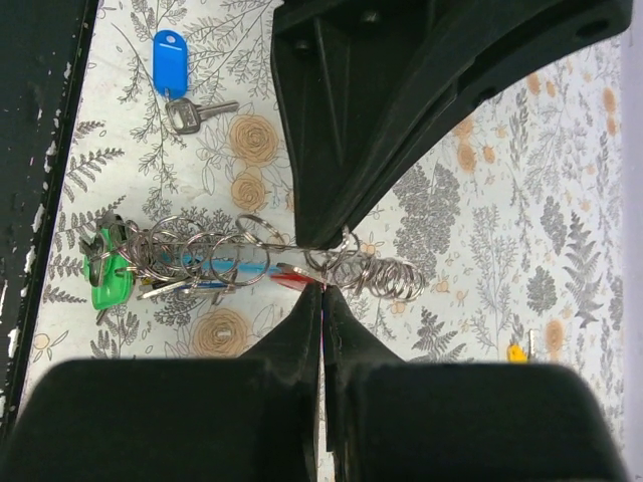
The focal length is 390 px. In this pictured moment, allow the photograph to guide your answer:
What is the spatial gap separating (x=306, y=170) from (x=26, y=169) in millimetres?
181

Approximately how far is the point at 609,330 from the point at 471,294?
0.295 meters

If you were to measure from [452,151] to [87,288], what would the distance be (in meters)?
0.346

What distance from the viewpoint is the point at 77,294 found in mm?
231

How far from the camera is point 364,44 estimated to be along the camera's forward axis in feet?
0.414

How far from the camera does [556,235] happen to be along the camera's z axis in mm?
494

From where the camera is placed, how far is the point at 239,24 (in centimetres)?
29.5

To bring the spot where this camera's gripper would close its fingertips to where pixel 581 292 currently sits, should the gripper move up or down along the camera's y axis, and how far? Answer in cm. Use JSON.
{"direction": "down", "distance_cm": 4.4}

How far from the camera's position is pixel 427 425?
3.1 centimetres

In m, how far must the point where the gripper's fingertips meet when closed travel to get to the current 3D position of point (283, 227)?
0.160

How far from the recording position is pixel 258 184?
0.294 meters

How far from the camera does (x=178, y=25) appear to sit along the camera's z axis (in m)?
0.272

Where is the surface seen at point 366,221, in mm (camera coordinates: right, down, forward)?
(36, -21, 343)

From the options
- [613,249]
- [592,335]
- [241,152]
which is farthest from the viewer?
[613,249]

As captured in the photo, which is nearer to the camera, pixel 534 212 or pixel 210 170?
pixel 210 170

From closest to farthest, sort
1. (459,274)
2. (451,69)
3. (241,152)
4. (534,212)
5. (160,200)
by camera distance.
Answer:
1. (451,69)
2. (160,200)
3. (241,152)
4. (459,274)
5. (534,212)

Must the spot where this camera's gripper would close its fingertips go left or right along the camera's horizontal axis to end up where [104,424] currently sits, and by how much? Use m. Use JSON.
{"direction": "left", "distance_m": 0.017}

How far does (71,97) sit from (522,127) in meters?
0.464

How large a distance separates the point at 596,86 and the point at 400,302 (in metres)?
0.492

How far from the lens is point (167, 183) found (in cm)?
26.1

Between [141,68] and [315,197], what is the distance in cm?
19.2

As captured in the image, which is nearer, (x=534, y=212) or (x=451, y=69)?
(x=451, y=69)

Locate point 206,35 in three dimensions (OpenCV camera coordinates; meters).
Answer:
(-0.086, -0.152, 0.282)

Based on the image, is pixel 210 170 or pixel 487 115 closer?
pixel 210 170

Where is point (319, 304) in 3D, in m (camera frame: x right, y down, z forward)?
(-0.002, 0.018, 0.121)

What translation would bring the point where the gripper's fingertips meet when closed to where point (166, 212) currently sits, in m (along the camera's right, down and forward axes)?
(-0.104, -0.041, 0.110)

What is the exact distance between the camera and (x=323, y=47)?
127 millimetres
